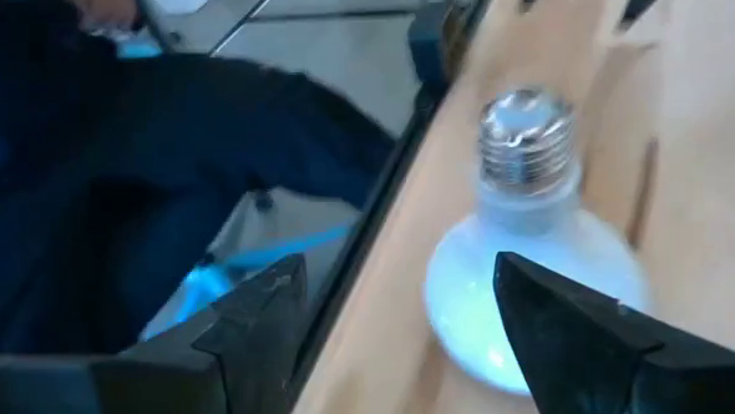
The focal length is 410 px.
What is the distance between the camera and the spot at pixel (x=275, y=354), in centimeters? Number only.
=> 7.7
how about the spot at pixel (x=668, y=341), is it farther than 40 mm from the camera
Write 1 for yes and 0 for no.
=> 1
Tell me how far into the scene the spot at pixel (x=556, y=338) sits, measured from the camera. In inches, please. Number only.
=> 3.1
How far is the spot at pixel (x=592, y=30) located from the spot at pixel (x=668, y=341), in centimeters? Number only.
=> 29.9
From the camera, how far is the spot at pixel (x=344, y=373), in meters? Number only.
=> 0.219
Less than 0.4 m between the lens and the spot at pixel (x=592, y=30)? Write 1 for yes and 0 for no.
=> 1
